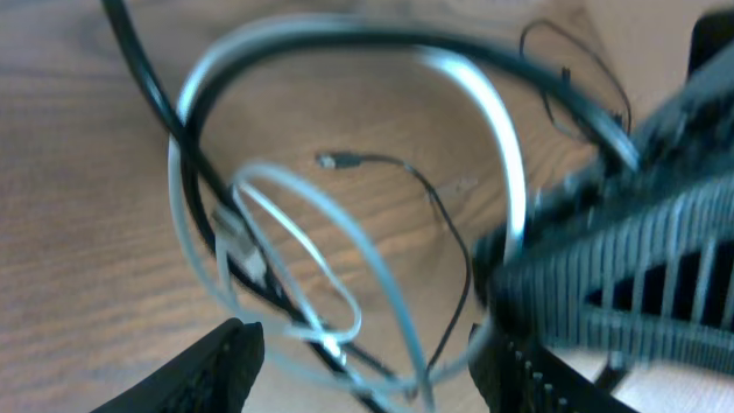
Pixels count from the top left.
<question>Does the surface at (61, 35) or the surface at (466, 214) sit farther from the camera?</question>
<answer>surface at (466, 214)</answer>
